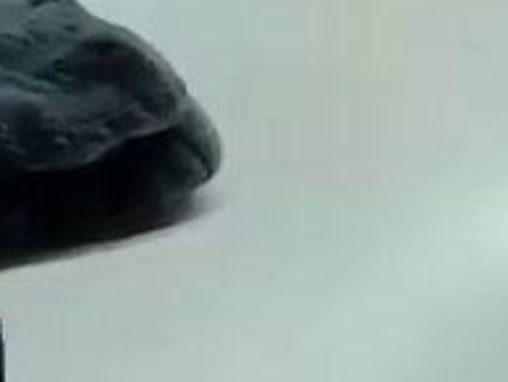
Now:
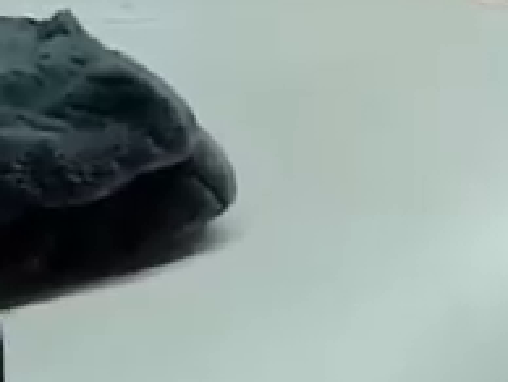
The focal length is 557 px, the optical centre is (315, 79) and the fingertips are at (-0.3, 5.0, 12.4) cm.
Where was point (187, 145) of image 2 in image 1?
[175, 111]
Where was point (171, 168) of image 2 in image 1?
[159, 134]
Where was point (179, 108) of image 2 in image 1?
[168, 75]
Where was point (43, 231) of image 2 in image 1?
[28, 194]
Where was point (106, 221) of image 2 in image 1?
[92, 186]
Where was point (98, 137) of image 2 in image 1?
[87, 100]
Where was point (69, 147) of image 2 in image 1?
[58, 110]
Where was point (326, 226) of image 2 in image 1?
[311, 201]
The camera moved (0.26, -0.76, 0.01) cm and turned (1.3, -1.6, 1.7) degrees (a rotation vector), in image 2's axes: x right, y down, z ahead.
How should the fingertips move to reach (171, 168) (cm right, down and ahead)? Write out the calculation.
Same point in image 1: (159, 134)
Lens distortion: too large to triangulate
Depth by eye ≈ 25.5 cm
Right of the camera ≈ -6.8 cm
Down from the camera ≈ 4.2 cm
From the fingertips = (right, down, depth) - fingertips = (-6.8, 4.2, 25.5) - (-0.3, 5.0, 12.4) = (-6.5, -0.8, 13.1) cm
Between the fingers? no
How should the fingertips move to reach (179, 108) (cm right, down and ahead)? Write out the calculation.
Same point in image 1: (168, 75)
Lens distortion: small
With the camera's turn undone = (168, 75) rotated by (-1.3, 1.6, -1.7) degrees = (185, 92)
Shift in y = 92 - 108 = -16 px
Pixels from centre = 92 - 79 = 13 px
Depth = (focal length × move down - pixels from centre × move ahead) / shift = (557 × (-0.76) - 13 × 0.01) / (-16) = (-423.32 - 0.13) / (-16) = -423.45 / (-16) = 26.5 cm
Right of the camera ≈ -6.6 cm
Down from the camera ≈ 1.4 cm
From the fingertips = (right, down, depth) - fingertips = (-6.6, 1.4, 26.5) - (-0.3, 5.0, 12.4) = (-6.3, -3.6, 14.1) cm
Between the fingers? no
